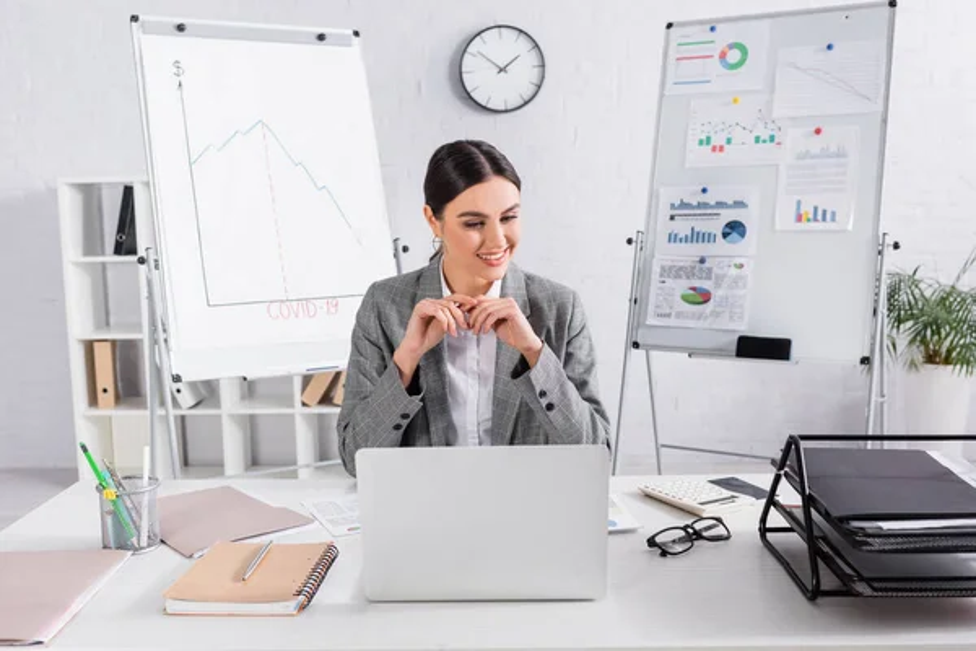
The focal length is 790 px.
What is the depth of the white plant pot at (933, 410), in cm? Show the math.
Edge pixels: (941, 365), (941, 451)
Real size across the line of sight ≈ 32.0 cm
Size in the image = 451 − 365 = 86 px
Distance from the camera = focal length × real size / size in the image = 790 × 32.0 / 86 = 294.0 cm
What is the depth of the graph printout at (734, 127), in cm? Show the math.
Edge pixels: (686, 131), (783, 131)
Real size across the line of sight ≈ 26.8 cm
Size in the image = 783 − 686 = 97 px
Distance from the camera = focal length × real size / size in the image = 790 × 26.8 / 97 = 218.3 cm
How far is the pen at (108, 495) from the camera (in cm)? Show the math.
Edge pixels: (79, 443), (137, 537)
Real size across the line of sight ≈ 13.8 cm
Size in the image = √((137 − 79)² + (537 − 443)²) = 110 px
Distance from the camera = focal length × real size / size in the image = 790 × 13.8 / 110 = 99.1 cm
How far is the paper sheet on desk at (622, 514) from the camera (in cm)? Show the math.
Edge pixels: (611, 494), (611, 533)
Real size across the line of sight ≈ 5.3 cm
Size in the image = 533 − 494 = 39 px
Distance from the camera = focal length × real size / size in the image = 790 × 5.3 / 39 = 107.4 cm
